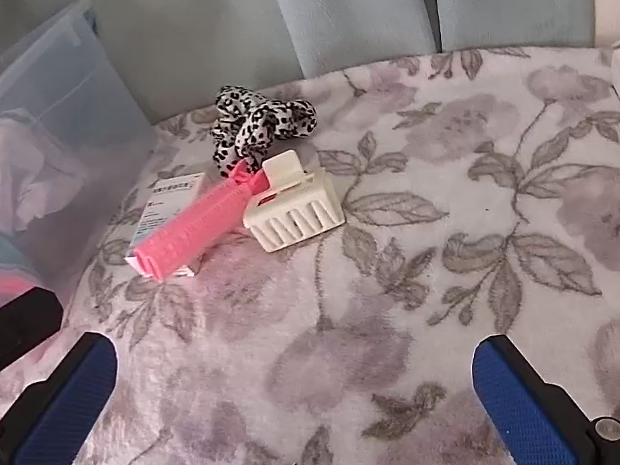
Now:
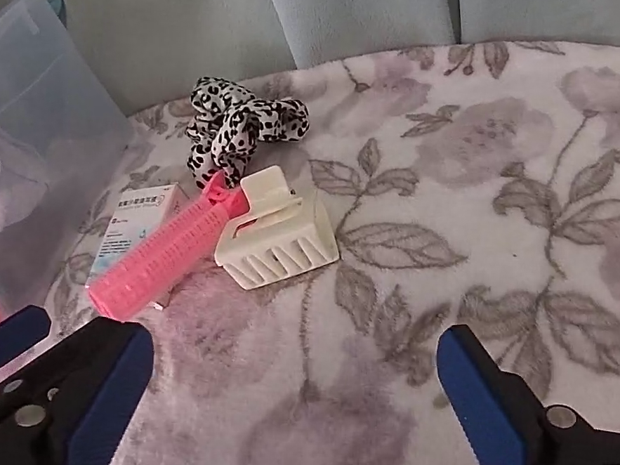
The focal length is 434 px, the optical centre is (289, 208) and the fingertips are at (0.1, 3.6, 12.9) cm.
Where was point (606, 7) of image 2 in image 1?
[565, 15]
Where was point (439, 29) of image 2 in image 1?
[422, 41]
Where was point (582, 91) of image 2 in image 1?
[544, 85]
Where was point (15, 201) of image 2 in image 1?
[55, 191]
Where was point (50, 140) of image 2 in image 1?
[80, 146]
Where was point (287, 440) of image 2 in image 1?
[307, 364]
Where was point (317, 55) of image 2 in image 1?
[321, 66]
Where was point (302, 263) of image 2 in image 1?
[315, 226]
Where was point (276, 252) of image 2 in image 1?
[294, 216]
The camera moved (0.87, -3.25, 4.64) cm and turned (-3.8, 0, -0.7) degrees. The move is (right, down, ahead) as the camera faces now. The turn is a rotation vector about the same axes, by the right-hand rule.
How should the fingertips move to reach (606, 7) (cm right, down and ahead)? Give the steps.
Same point in image 1: (565, 15)
Lens distortion: too large to triangulate
Depth by eye ≈ 19.7 cm
Right of the camera ≈ 20.0 cm
Down from the camera ≈ -12.7 cm
From the fingertips = (right, down, depth) - fingertips = (20.0, -12.7, 19.7) - (0.1, 3.6, 12.9) = (19.9, -16.3, 6.8) cm
Would the fingertips close on that exact spot? no
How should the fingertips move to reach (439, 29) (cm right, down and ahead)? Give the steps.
Same point in image 1: (422, 41)
Lens distortion: large, but it mostly cancels out here
Without the rotation = (422, 41) rotated by (3.8, 0, 0.7) degrees = (428, 9)
Parallax in y = 9 - 29 = -20 px
Pixels from centre = 9 - 208 = -199 px
Depth = (focal length * move down - pixels from centre * move ahead) / parallax = (434 * (-3.25) - (-199) * 4.64) / (-20) = (-1410.5 - (-923.36)) / (-20) = -487.14 / (-20) = 24.4 cm
Right of the camera ≈ 9.4 cm
Down from the camera ≈ -11.2 cm
From the fingertips = (right, down, depth) - fingertips = (9.4, -11.2, 24.4) - (0.1, 3.6, 12.9) = (9.3, -14.8, 11.5) cm
Would the fingertips close on that exact spot? no
